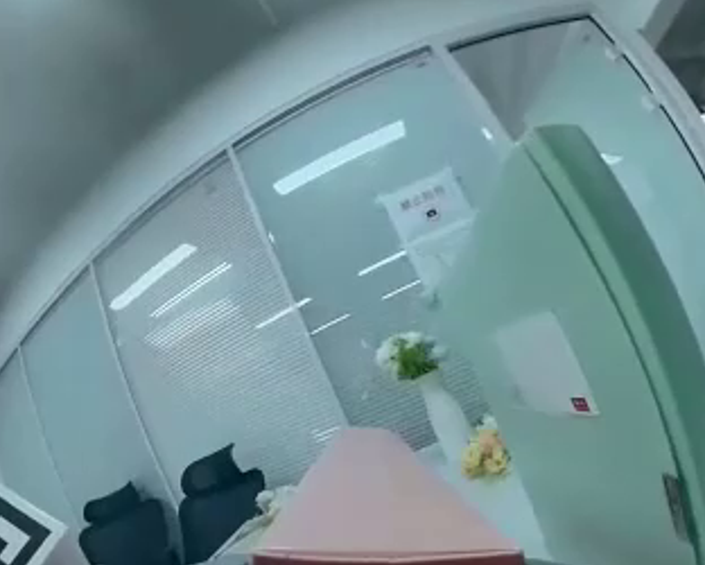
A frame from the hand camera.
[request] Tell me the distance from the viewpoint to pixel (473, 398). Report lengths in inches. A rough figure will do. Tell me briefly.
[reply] From where the picture was taken, pixel (473, 398) is about 50 inches away.
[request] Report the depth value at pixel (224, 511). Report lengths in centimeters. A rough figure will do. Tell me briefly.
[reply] Relative to the camera, pixel (224, 511) sits at a depth of 111 centimeters.
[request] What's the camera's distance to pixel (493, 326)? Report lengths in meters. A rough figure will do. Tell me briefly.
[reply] Looking through the camera, pixel (493, 326) is about 0.23 meters away.
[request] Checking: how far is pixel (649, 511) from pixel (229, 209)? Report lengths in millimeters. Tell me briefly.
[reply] A string stretched from pixel (649, 511) to pixel (229, 209) would measure 1844 millimeters.
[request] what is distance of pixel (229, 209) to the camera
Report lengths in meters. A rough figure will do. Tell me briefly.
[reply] The distance between the lens and pixel (229, 209) is 1.72 meters.
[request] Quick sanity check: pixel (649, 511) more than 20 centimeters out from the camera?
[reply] No.
